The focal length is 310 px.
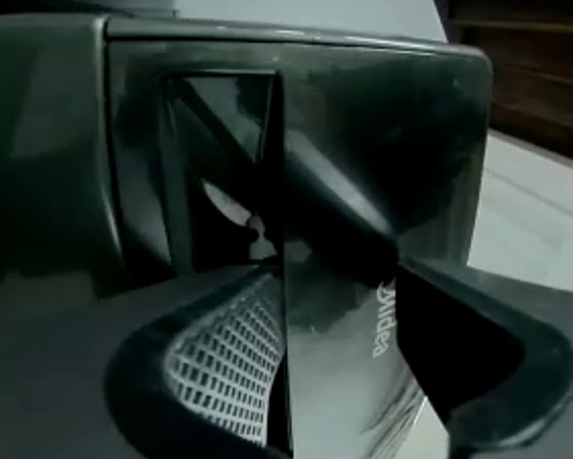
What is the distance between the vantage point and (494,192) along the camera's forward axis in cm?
198.7

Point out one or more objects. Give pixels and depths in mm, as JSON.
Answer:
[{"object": "detergent drawer", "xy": [341, 329], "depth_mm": 122}]

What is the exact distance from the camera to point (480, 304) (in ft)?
0.216

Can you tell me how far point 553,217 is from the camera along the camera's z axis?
1362mm

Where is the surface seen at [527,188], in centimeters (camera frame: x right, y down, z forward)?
(137.5, -13.9, 147.3)

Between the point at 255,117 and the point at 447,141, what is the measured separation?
0.069m

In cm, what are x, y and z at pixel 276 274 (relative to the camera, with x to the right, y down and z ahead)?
(-0.3, 1.4, 10.3)

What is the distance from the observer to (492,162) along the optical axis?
166.8 cm

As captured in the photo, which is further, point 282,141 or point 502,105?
point 502,105

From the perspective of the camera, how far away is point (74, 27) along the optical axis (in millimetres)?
59

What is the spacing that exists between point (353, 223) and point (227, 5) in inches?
56.25

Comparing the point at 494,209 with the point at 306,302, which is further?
the point at 494,209

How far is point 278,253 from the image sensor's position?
0.102 m

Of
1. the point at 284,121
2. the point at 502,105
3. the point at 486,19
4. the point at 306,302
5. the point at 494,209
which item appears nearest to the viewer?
the point at 284,121

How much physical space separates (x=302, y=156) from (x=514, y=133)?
7.077 feet

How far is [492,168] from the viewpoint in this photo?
5.501 feet

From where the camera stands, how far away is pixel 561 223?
4.469 feet

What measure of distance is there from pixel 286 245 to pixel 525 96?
1.927 metres
